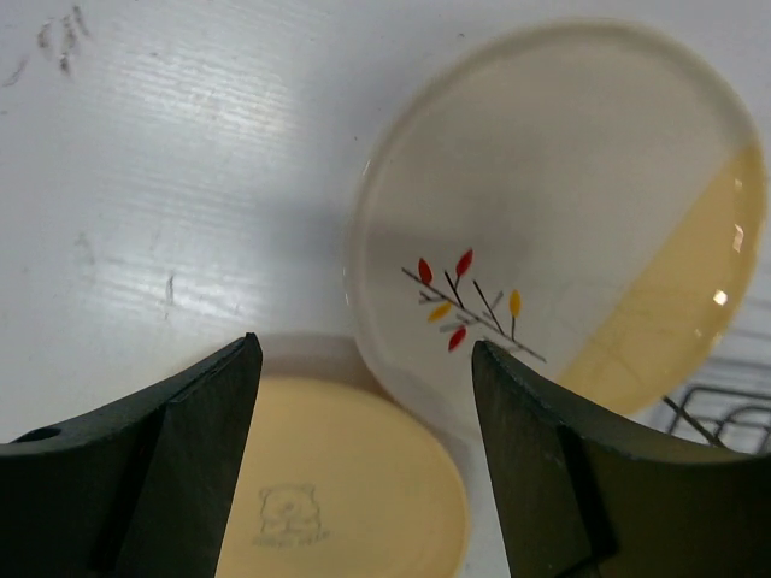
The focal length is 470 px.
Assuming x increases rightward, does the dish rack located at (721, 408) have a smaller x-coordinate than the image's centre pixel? No.
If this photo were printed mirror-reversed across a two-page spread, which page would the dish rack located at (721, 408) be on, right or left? Left.
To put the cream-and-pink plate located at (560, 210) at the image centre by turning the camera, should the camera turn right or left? Right.
